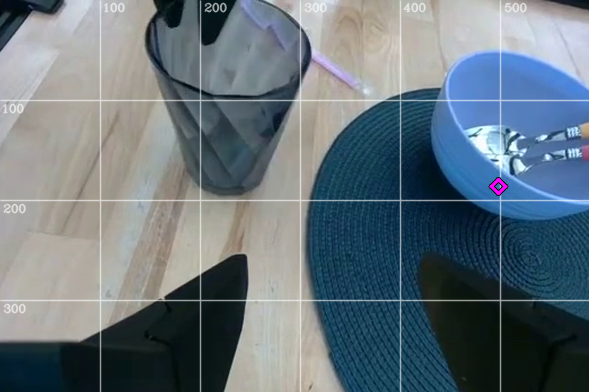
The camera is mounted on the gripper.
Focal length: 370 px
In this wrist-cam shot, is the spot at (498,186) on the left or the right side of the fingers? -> right
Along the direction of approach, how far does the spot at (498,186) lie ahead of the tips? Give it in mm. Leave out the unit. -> 139
